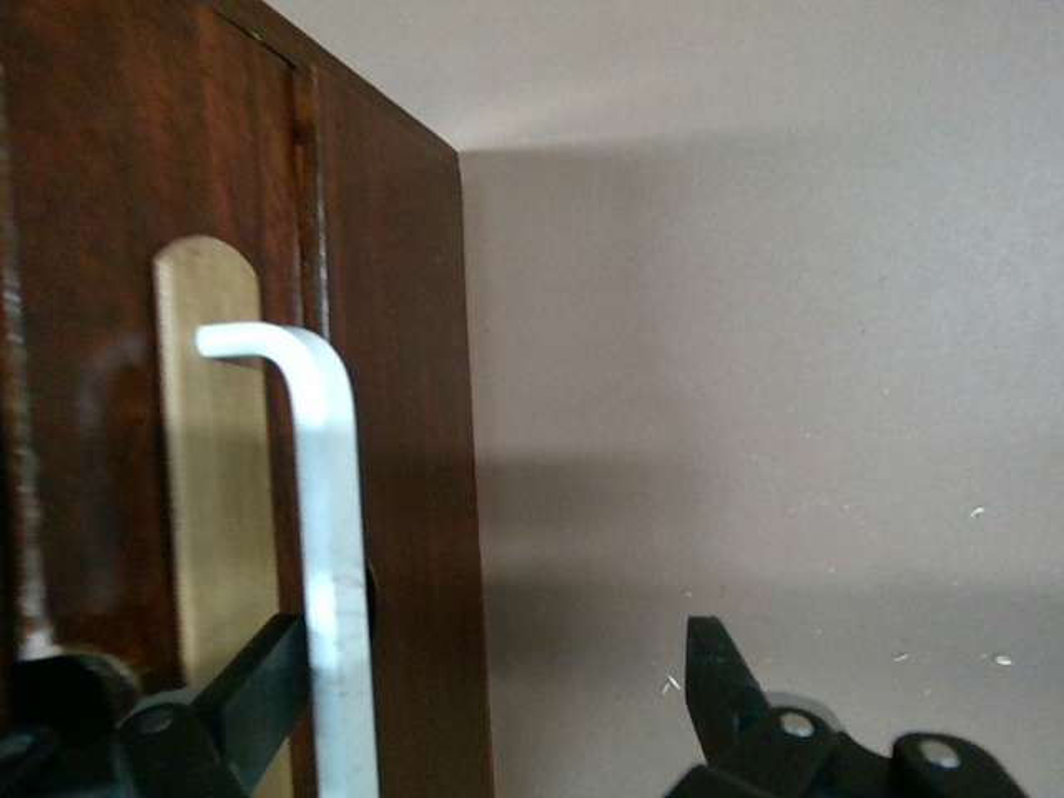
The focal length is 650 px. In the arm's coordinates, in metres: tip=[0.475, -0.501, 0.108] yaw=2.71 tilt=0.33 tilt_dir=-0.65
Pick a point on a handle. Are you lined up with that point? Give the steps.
Handle: at (334, 531)
Spot straight below the gripper: (600, 544)
Offset right in the picture ≈ -0.019 m
Offset up in the picture ≈ 0.037 m
Picture right, in the arm's axes = (cos(yaw), sin(yaw)) = (cos(2.71), sin(2.71)) = (-0.908, 0.418)
Picture up, in the arm's axes = (-sin(yaw), cos(yaw)) = (-0.418, -0.908)
Move = offset right × picture right + offset up × picture up = -0.019 × (-0.908, 0.418) + 0.037 × (-0.418, -0.908) = (0.002, -0.042) m
Goal = tip + move = (0.475, -0.501) + (0.002, -0.042) = (0.477, -0.543) m
Length of the move = √(0.002² + (-0.042)²) = 0.042 m
Lined up (within 0.02 m)? 0.042 ≥ 0.02, so no
